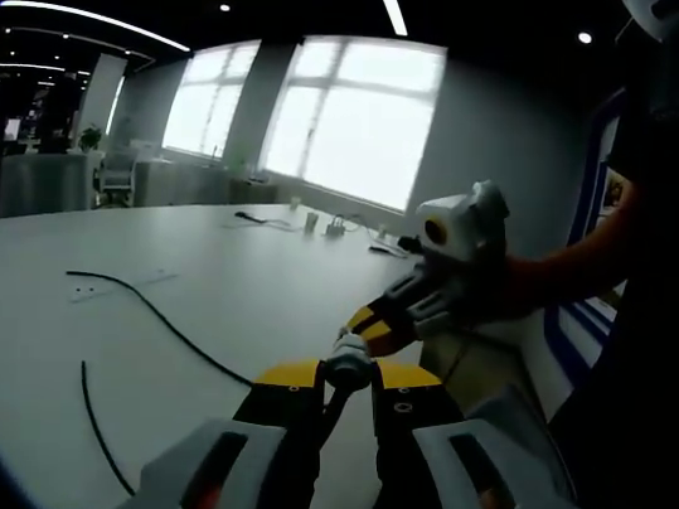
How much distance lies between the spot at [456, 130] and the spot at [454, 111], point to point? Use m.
0.20
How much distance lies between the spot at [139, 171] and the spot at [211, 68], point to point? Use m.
2.05
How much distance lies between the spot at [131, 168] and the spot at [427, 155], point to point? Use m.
3.47
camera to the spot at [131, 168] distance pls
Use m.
2.47
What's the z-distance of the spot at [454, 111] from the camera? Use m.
2.09
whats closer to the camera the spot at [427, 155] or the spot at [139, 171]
spot at [427, 155]
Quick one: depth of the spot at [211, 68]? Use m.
3.14
